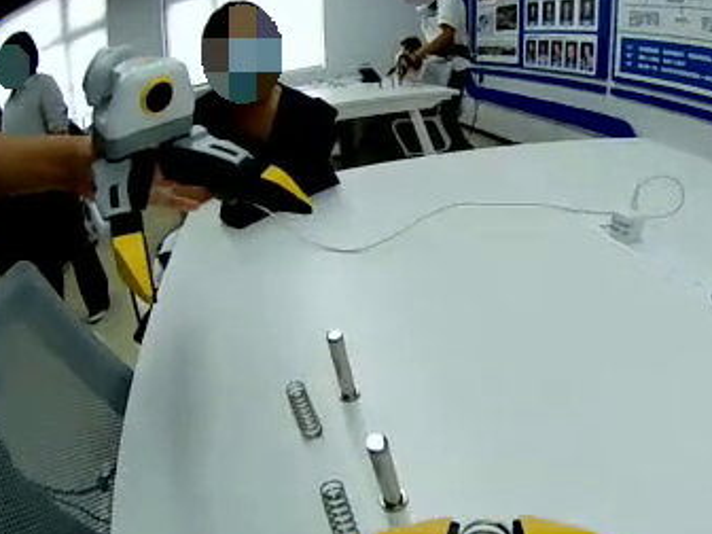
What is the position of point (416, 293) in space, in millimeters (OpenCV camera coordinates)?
(61, 27, 451)

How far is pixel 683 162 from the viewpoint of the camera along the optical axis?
81.2cm

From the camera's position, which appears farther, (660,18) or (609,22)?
(609,22)

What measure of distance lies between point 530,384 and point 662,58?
2653 mm

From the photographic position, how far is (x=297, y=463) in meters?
0.283

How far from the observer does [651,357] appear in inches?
11.90

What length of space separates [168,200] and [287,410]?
0.682 feet

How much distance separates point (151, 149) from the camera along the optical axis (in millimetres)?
308

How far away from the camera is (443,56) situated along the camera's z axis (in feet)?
8.638

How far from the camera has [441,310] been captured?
0.417 metres

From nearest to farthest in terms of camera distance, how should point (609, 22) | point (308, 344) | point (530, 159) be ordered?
point (308, 344) → point (530, 159) → point (609, 22)

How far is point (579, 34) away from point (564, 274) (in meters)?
3.070

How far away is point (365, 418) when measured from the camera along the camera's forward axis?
31.0cm

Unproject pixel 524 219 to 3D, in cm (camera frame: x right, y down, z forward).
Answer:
(22.8, -6.8, 58.0)

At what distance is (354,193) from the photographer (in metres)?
0.765

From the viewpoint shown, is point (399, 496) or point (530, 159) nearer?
point (399, 496)

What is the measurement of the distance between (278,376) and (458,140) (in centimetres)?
259.3

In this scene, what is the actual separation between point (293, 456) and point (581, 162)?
81.2 centimetres

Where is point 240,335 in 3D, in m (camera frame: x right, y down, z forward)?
(-0.118, 0.065, 0.435)

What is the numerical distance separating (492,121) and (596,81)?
1.650 meters

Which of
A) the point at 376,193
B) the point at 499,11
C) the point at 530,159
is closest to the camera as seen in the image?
the point at 376,193

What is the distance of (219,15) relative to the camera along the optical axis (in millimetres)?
867

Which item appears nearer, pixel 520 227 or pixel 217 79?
pixel 520 227
